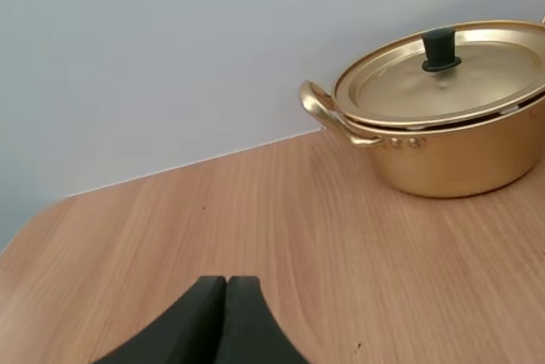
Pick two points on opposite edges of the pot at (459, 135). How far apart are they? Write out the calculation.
True span ≈ 12.1 cm
Opposite edges: (442, 27), (481, 193)
Span in the image = √((481 − 442)² + (193 − 27)²) = 171 px
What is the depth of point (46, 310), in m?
0.381
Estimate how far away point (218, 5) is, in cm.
43.9
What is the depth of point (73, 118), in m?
0.502
